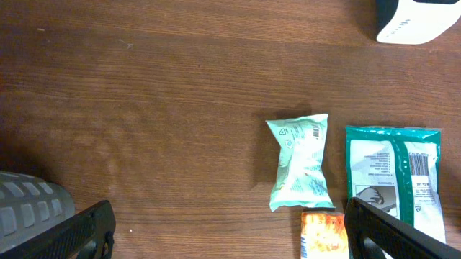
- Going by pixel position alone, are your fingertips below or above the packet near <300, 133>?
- Below
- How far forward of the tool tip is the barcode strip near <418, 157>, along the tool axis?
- 20.4 centimetres
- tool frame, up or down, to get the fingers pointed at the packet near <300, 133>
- Down
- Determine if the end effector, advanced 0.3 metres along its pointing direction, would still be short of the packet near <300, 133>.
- No
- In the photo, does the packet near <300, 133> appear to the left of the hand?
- No
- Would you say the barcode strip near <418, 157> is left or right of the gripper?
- Right
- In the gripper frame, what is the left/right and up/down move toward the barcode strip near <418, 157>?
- 26.3 centimetres right / 10.5 centimetres down
